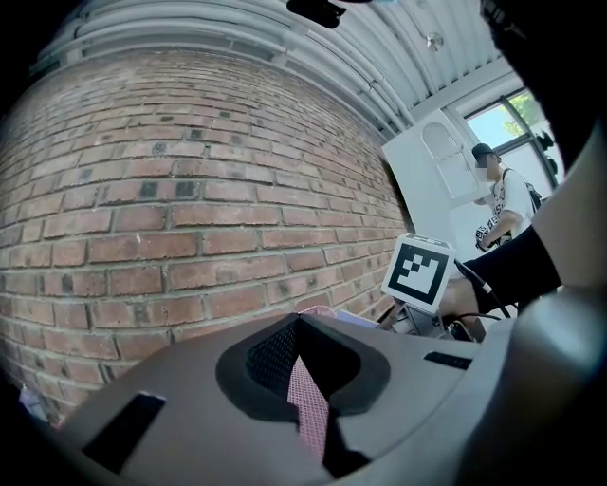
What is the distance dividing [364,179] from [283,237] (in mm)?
607

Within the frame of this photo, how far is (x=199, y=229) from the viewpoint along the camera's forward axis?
0.792 feet

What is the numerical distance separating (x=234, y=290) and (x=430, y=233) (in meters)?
1.102

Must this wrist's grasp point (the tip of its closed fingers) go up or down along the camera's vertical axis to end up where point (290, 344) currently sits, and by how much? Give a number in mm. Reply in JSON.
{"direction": "down", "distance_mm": 18}

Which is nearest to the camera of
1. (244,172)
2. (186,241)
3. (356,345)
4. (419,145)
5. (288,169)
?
(356,345)

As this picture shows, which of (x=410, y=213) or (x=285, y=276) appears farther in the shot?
(x=410, y=213)

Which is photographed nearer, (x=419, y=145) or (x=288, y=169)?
(x=288, y=169)

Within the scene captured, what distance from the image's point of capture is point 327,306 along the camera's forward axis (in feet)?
1.193

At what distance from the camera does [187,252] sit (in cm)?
22.1

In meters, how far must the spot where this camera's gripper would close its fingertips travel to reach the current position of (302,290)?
0.232

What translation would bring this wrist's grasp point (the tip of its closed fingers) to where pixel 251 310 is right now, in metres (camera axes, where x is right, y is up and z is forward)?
(-0.109, -0.081, 0.150)

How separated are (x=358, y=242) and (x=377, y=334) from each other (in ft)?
1.551

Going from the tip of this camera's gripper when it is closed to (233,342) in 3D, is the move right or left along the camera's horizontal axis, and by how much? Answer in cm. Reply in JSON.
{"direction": "left", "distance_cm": 4.5}

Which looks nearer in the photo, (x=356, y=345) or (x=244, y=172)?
(x=356, y=345)

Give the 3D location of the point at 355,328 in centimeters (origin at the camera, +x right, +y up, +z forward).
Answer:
(3.4, -5.5, 8.1)

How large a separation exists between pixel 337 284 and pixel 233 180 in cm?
38.6

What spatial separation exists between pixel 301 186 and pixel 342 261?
10.40 inches

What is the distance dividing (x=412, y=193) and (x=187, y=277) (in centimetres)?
120.7

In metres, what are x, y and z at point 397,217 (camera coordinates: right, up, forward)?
(0.635, 0.170, 0.845)

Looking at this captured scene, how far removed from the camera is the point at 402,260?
0.133m

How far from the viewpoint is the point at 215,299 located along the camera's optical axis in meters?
0.230

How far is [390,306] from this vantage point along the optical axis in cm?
55.0

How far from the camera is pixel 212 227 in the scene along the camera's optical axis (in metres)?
0.257

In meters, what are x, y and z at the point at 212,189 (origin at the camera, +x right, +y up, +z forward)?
(-0.194, 0.117, 0.270)

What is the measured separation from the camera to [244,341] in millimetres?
65

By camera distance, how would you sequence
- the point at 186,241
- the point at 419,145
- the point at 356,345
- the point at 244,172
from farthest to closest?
the point at 419,145 > the point at 244,172 > the point at 186,241 > the point at 356,345

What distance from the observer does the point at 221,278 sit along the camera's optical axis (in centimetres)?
24.5
